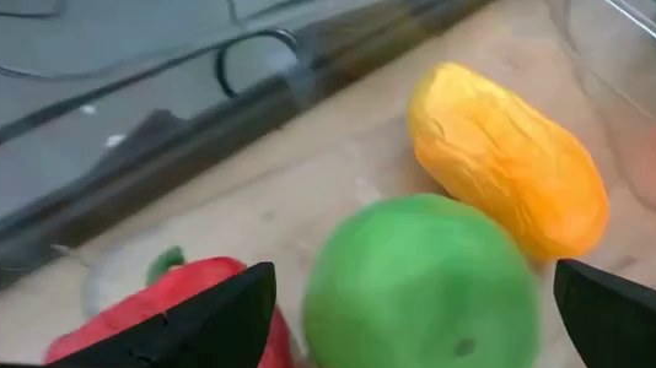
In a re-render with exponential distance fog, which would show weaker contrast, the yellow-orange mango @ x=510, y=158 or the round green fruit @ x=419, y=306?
the yellow-orange mango
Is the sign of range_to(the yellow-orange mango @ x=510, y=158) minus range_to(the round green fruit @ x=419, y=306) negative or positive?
positive
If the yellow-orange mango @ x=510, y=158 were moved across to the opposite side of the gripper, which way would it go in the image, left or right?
left
